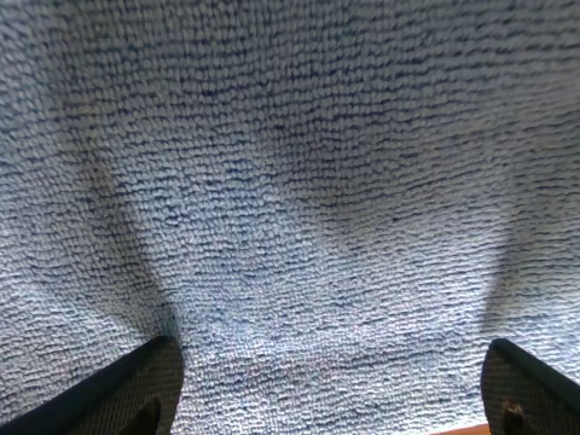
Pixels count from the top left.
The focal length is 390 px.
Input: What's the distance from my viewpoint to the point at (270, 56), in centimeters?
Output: 7
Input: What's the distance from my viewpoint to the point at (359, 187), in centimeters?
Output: 8
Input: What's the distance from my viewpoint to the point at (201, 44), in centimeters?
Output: 7
